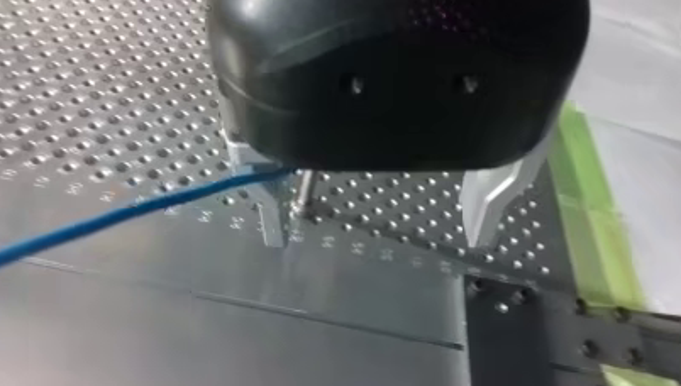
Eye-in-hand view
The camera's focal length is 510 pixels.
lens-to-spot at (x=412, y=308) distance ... 0.31 meters
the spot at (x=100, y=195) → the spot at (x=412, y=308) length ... 0.20 meters
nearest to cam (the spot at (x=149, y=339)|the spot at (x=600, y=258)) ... the spot at (x=149, y=339)
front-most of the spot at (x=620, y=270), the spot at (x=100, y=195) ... the spot at (x=100, y=195)
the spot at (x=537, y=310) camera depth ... 0.33 meters
